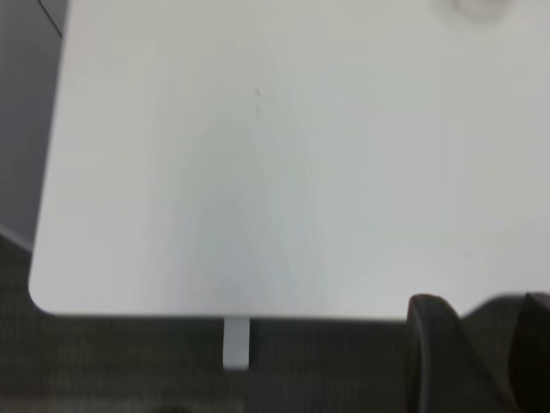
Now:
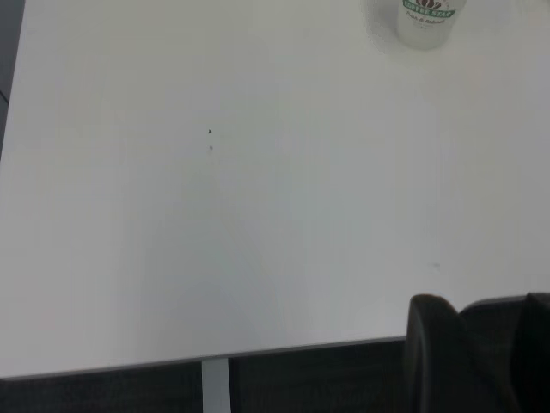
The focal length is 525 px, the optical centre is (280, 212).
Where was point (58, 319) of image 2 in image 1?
[105, 264]
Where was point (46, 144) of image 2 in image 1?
[101, 93]
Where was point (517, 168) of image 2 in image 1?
out of view
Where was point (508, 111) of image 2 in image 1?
out of view
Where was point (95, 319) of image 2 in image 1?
[139, 268]
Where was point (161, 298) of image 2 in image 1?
[201, 255]
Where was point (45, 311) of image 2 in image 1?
[94, 256]
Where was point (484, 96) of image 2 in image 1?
[538, 84]
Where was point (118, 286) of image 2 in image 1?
[161, 239]
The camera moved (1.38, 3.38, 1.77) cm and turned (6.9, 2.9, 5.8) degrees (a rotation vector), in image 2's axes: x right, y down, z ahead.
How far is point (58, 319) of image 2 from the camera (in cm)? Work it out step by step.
In image 1: (105, 264)
Lens distortion: small
Without the rotation = (105, 264) rotated by (-6.9, -2.9, -5.8) degrees = (80, 350)
Shift in y = 350 - 319 = 31 px
Pixels from centre = 350 - 212 = 138 px
Depth = (focal length × move down - pixels from centre × move ahead) / shift = (525 × 3.38 - 138 × 1.77) / 31 = (1774.5 - 244.26) / 31 = 1530.24 / 31 = 49.4 cm
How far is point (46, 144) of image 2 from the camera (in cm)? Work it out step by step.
In image 1: (101, 93)
Lens distortion: small
Without the rotation = (101, 93) rotated by (-6.9, -2.9, -5.8) degrees = (66, 176)
Shift in y = 176 - 144 = 32 px
Pixels from centre = 176 - 212 = -36 px
Depth = (focal length × move down - pixels from centre × move ahead) / shift = (525 × 3.38 - (-36) × 1.77) / 32 = (1774.5 - (-63.72)) / 32 = 1838.22 / 32 = 57.4 cm
